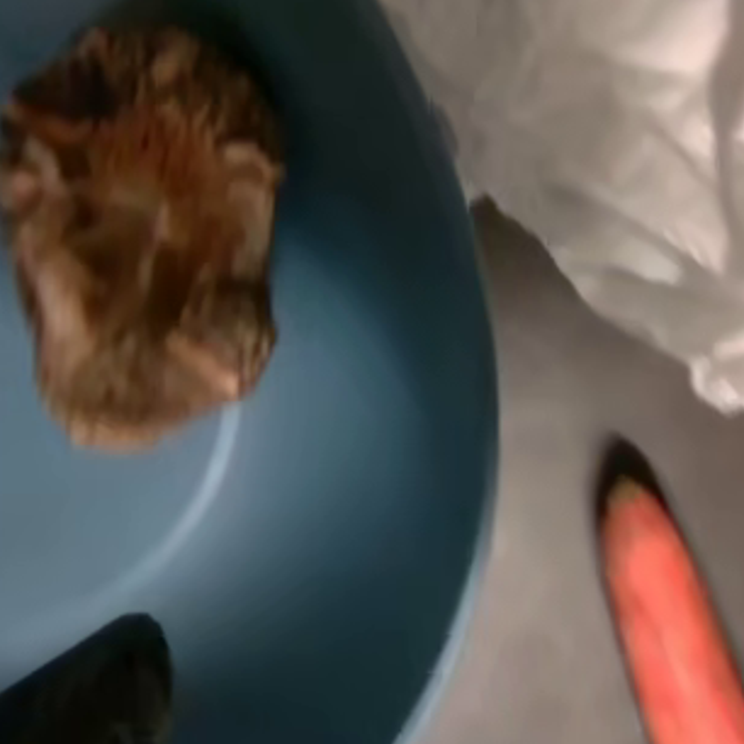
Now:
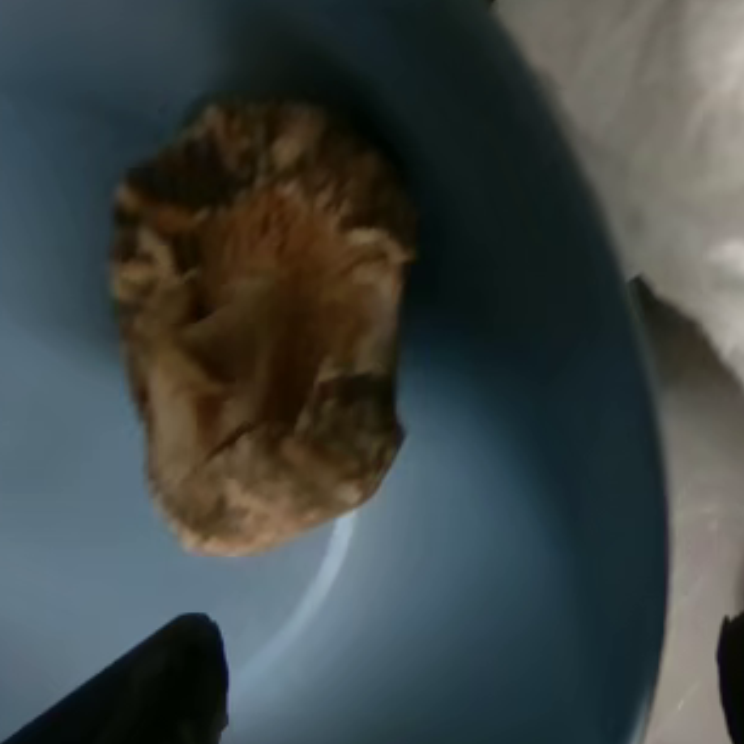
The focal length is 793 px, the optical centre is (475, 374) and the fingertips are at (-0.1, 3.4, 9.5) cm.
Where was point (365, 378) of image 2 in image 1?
[242, 282]
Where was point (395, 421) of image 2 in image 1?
[270, 321]
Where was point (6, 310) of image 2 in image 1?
out of view
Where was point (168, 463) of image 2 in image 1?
[59, 357]
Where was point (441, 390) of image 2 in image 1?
[312, 299]
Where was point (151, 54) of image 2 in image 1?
out of view
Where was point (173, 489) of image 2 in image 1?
[64, 382]
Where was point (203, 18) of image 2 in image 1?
out of view
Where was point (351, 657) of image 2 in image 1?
[239, 550]
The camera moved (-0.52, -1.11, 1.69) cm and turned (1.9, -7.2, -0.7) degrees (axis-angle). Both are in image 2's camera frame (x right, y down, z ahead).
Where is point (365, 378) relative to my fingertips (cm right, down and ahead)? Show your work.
Same point in image 1: (242, 282)
Lens distortion: small
Corrected for the turn = (242, 282) rotated by (-1.9, 7.2, 0.7) degrees = (348, 309)
Disparity in y = 309 - 378 = -69 px
Pixels from centre = 309 - 374 = -65 px
Depth = (focal length * move down - pixels from centre * move ahead) / disparity = (793 * (-1.11) - (-65) * 1.69) / (-69) = (-880.23 - (-109.85)) / (-69) = -770.38 / (-69) = 11.2 cm
Right of the camera = (x - centre x) * depth / focal length = (365 - 475) * 11.2 / 793 = -1.6 cm
Down from the camera = (y - centre y) * depth / focal length = (378 - 374) * 11.2 / 793 = 0.1 cm
From the fingertips = (right, down, depth) - fingertips = (-1.6, 0.1, 11.2) - (-0.1, 3.4, 9.5) = (-1.5, -3.3, 1.7) cm
Is that point where the fingertips would close? no
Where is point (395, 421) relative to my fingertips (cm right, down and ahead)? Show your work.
Same point in image 1: (270, 321)
Lens distortion: small
Corrected for the turn = (270, 321) rotated by (-1.9, 7.2, 0.7) degrees = (374, 347)
Disparity in y = 347 - 421 = -74 px
Pixels from centre = 347 - 374 = -27 px
Depth = (focal length * move down - pixels from centre * move ahead) / disparity = (793 * (-1.11) - (-27) * 1.69) / (-74) = (-880.23 - (-45.63)) / (-74) = -834.6 / (-74) = 11.3 cm
Right of the camera = (x - centre x) * depth / focal length = (395 - 475) * 11.3 / 793 = -1.1 cm
Down from the camera = (y - centre y) * depth / focal length = (421 - 374) * 11.3 / 793 = 0.7 cm
From the fingertips = (right, down, depth) - fingertips = (-1.1, 0.7, 11.3) - (-0.1, 3.4, 9.5) = (-1.0, -2.7, 1.8) cm
Is that point where the fingertips would close? no
